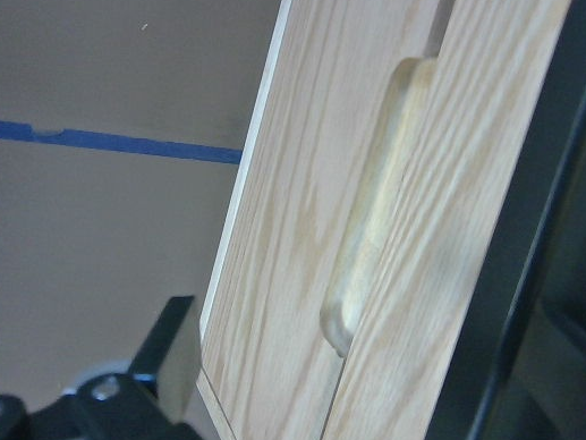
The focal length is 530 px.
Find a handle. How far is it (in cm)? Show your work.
Location: (399, 115)
Endpoints: (333, 345), (418, 58)
Size in pixels = sqrt((418 - 333)^2 + (345 - 58)^2) = 299 px
Physical size: about 12.2 cm
Depth = focal length * physical size / size in pixels = 530 * 12.2 / 299 = 21.6 cm
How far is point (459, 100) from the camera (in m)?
0.183
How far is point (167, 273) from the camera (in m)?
0.350
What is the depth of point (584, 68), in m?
0.124
